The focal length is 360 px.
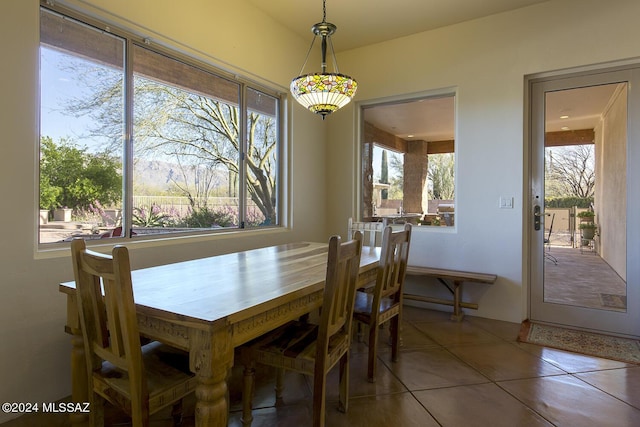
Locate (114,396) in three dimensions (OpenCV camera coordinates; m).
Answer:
(-0.81, 0.72, 1.40)

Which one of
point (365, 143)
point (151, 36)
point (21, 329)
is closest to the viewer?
point (21, 329)

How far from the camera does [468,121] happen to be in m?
3.70

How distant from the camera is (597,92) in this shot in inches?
128

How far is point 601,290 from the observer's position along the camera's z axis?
323cm

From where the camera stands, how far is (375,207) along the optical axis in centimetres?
448

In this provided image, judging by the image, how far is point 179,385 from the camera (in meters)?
1.40

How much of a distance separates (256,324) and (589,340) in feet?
10.1

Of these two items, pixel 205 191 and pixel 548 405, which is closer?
pixel 548 405

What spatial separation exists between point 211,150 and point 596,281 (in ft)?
12.2

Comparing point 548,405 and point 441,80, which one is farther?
point 441,80

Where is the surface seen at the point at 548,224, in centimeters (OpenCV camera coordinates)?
(223, 11, 348)

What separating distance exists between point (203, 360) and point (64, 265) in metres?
1.42

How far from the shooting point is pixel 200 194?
3.16 meters

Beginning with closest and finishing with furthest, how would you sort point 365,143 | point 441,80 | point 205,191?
1. point 205,191
2. point 441,80
3. point 365,143

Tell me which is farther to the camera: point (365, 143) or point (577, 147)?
point (365, 143)

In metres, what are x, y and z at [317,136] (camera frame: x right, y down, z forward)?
(-0.03, -0.96, 4.44)

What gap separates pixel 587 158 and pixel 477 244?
1260 mm

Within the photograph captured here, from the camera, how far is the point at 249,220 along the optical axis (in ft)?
12.0

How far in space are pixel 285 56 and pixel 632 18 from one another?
3144mm

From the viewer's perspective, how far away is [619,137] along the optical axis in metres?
3.18

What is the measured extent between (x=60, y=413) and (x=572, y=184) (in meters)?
4.31

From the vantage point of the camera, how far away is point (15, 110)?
1.91 metres
